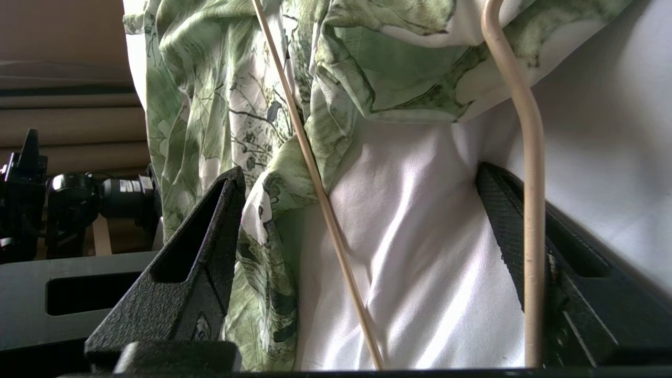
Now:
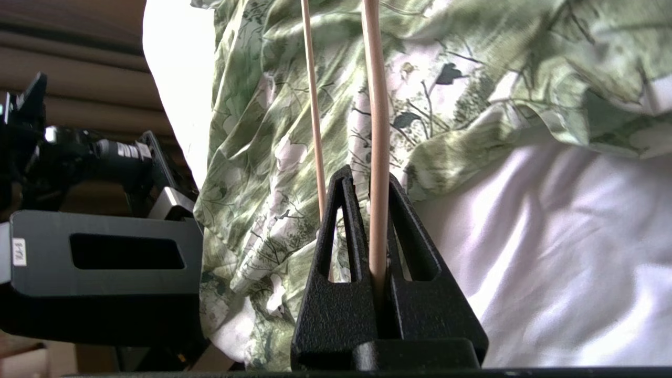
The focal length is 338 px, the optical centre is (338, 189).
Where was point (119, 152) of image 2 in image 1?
[122, 189]
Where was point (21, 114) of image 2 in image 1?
[21, 170]
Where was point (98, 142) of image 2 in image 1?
[103, 182]
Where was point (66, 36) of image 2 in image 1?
[87, 88]
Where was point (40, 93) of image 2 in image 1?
[34, 147]
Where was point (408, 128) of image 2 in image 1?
[276, 121]
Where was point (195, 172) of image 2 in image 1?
hidden
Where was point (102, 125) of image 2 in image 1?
[133, 162]
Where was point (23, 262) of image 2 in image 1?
out of view
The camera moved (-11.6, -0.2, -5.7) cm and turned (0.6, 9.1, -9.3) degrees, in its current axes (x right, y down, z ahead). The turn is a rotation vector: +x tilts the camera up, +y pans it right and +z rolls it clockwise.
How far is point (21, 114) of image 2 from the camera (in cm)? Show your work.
Match in image 1: (21, 170)
Lens distortion: small
Without the rotation = (21, 170) rotated by (-0.6, -9.1, 9.3) degrees = (-89, 105)
Disparity in x = -89 - 21 = -110 px
Pixels from centre = -89 - 338 = -427 px
Depth = (focal length · move right - pixels from centre · move ahead) / disparity = (338 · (-11.6) - (-427) · (-5.7)) / (-110) = (-3920.8 - 2433.9) / (-110) = -6354.7 / (-110) = 57.8 cm
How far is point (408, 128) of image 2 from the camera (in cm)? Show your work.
Match in image 1: (276, 121)
Lens distortion: small
Without the rotation = (276, 121) rotated by (-0.6, -9.1, 9.3) degrees = (231, 108)
Disparity in x = 231 - 408 = -177 px
Pixels from centre = 231 - 338 = -107 px
Depth = (focal length · move right - pixels from centre · move ahead) / disparity = (338 · (-11.6) - (-107) · (-5.7)) / (-177) = (-3920.8 - 609.9) / (-177) = -4530.7 / (-177) = 25.6 cm
